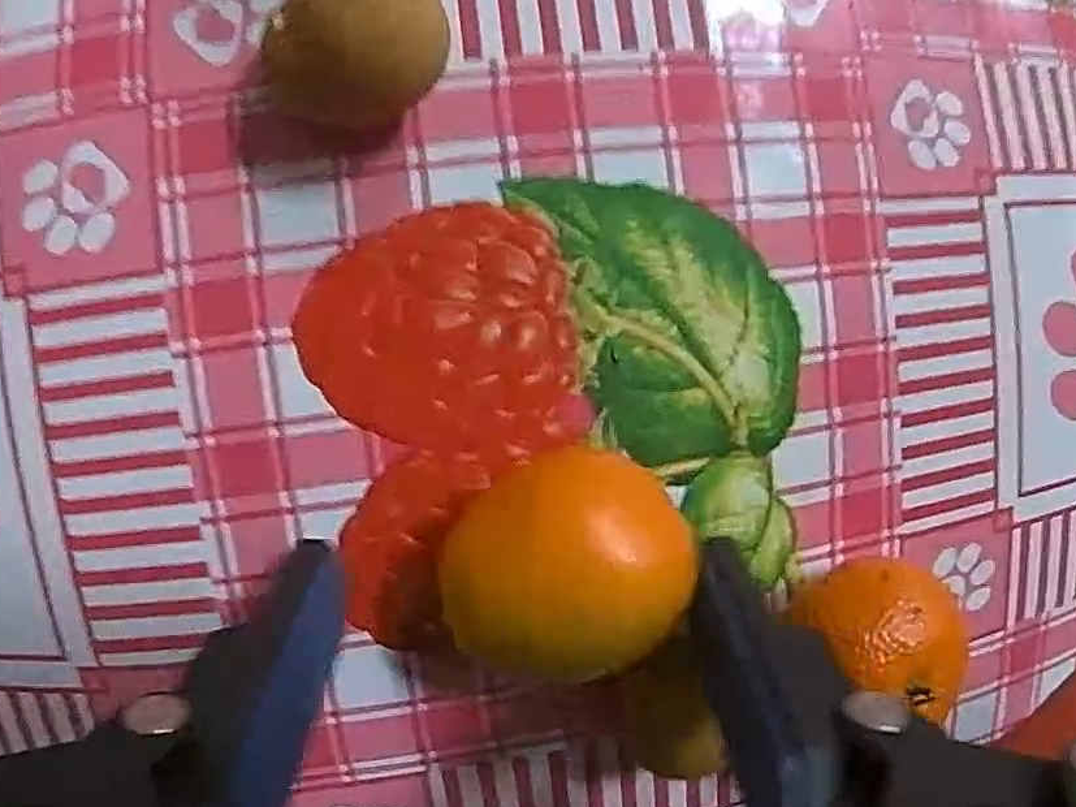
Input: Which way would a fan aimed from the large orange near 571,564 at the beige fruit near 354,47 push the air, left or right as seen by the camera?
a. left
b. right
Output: a.
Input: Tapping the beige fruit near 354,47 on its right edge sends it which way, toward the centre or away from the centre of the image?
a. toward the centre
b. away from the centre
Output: b.
